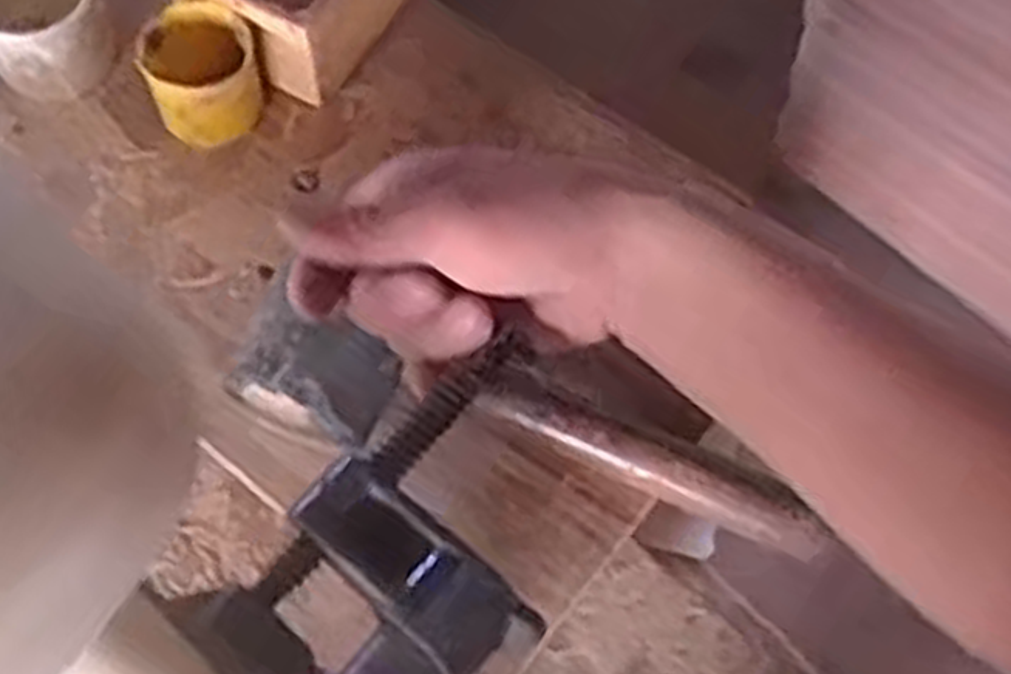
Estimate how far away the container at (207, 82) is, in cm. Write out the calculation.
Edges: (199, 0), (200, 148)
True span ≈ 10.4 cm
Span in pixels = √((200 − 199)² + (148 − 0)²) = 148 px
Focal length ≈ 1220 px
Depth = focal length × true span ÷ span in pixels = 1220 × 10.4 ÷ 148 = 85.7 cm
